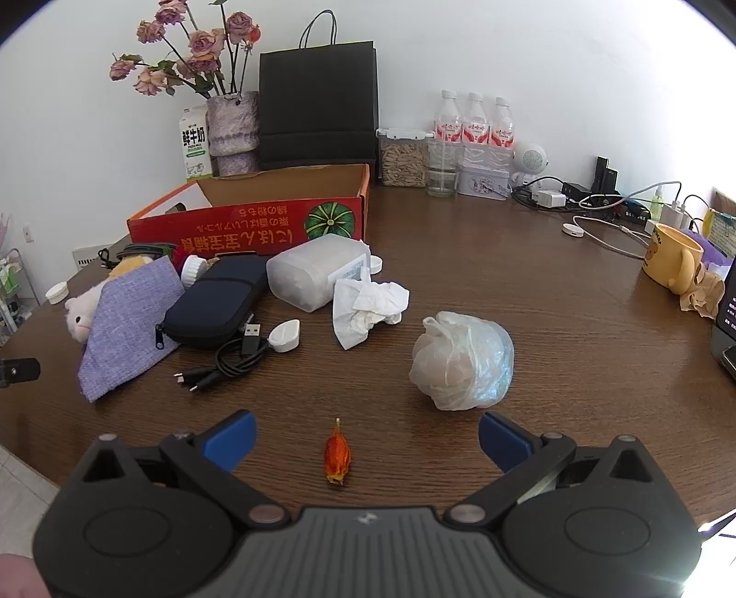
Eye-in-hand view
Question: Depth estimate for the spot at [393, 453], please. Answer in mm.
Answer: The camera is 194 millimeters from the spot at [393, 453].

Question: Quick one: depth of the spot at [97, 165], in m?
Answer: The camera is 0.773 meters from the spot at [97, 165].

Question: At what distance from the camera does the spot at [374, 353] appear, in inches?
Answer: 10.4 inches, roughly.

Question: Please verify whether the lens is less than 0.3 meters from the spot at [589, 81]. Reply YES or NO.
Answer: NO.

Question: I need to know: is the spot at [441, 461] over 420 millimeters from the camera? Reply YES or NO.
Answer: NO.

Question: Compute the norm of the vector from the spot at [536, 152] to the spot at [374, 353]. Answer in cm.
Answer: They're about 67.0 centimeters apart.

